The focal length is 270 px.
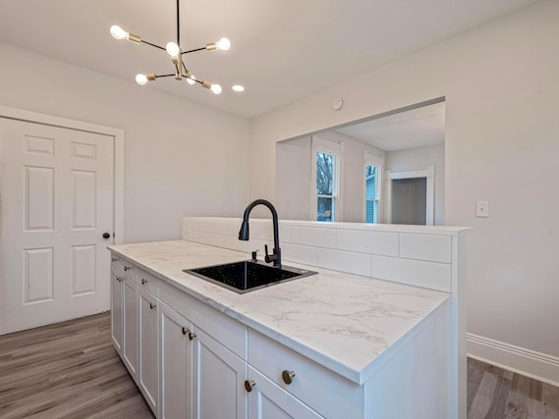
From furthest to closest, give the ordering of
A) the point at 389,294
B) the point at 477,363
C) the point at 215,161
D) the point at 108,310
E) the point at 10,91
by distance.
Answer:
the point at 215,161, the point at 108,310, the point at 10,91, the point at 477,363, the point at 389,294

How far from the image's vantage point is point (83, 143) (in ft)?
9.47

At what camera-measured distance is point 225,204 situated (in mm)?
4150

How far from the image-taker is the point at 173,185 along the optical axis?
140 inches

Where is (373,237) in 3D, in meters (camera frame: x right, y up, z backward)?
(0.45, -0.14, -1.28)

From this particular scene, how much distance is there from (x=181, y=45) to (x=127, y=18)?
1.50 ft

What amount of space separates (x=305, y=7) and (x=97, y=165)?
2.60m

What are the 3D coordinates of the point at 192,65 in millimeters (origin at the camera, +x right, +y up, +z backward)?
(-909, 1506, -2811)

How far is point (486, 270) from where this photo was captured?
2.13m

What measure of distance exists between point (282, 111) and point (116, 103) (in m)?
2.09

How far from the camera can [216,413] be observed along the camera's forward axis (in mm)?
1020

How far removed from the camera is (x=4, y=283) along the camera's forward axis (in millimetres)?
2487

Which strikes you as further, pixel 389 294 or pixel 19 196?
pixel 19 196

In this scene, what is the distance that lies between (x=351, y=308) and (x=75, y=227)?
307 centimetres

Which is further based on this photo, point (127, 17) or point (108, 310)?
point (108, 310)

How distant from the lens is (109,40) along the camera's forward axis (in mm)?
2419

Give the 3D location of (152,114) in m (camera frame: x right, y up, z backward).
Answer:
(-1.58, 1.19, -3.37)

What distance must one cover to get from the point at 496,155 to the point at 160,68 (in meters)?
3.26

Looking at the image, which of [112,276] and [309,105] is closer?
[112,276]

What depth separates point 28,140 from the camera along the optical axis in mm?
2596

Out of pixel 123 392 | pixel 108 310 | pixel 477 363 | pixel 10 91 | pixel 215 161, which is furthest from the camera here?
pixel 215 161

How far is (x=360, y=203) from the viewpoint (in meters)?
5.32

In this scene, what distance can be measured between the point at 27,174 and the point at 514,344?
14.5 ft
